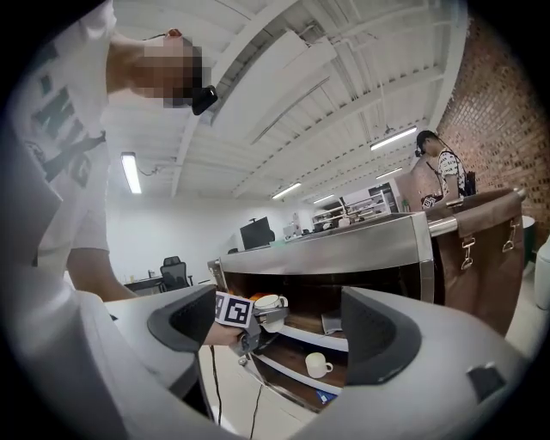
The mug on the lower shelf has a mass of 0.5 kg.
Prompt: please estimate depth for point (176, 282)
Response: Close to 206.3 cm.

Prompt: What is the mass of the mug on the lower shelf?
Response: 0.5 kg

Prompt: Tell me the distance between point (242, 125) and the shelf at pixel (311, 339).
Response: Around 205.1 cm.

Prompt: How far is the shelf at pixel (311, 339) from where the picture was taken?
Response: That's 31.3 cm.

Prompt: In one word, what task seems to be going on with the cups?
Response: Organizing

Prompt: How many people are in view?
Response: Two people

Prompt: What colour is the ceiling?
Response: The ceiling is white.

